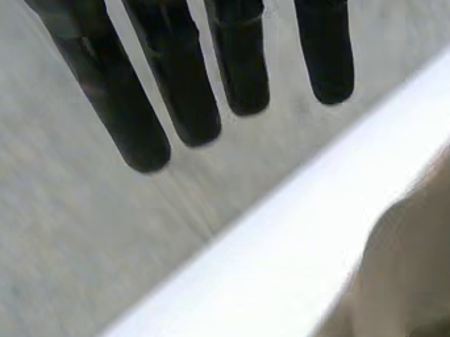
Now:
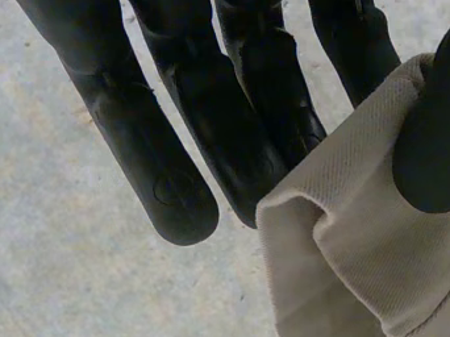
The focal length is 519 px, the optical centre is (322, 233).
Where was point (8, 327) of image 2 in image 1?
out of view
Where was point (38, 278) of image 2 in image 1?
out of view
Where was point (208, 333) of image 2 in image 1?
out of view
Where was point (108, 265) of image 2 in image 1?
out of view
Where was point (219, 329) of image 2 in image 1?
out of view
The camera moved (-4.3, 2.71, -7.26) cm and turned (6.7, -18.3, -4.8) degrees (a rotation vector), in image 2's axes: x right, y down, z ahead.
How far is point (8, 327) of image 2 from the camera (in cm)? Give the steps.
Match in image 1: out of view, so can't triangulate
Depth by eye ~ 64.9 cm
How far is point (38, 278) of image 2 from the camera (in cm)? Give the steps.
Match in image 1: out of view, so can't triangulate
Depth by eye ~ 65.5 cm
